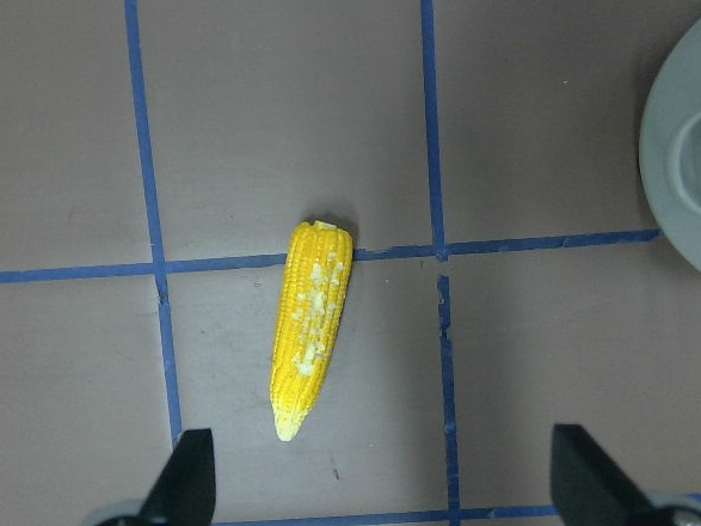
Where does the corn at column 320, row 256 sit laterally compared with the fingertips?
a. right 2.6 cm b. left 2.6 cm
b. left 2.6 cm

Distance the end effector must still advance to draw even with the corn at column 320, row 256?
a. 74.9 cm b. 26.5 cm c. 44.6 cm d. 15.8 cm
b. 26.5 cm

